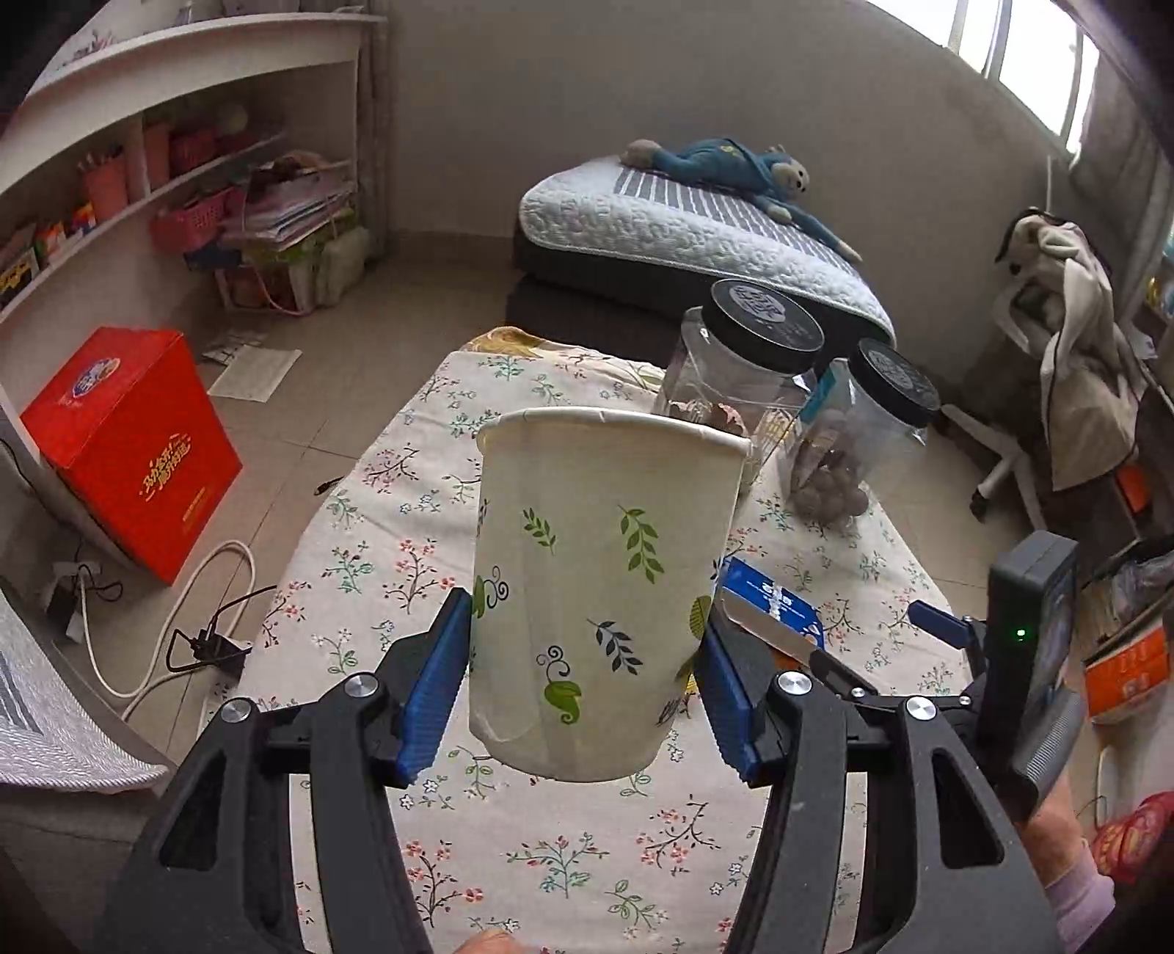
The paper cup width? Use inches. about 2.1 inches
What distance separates the paper cup from the camera? Use inches. about 3.4 inches
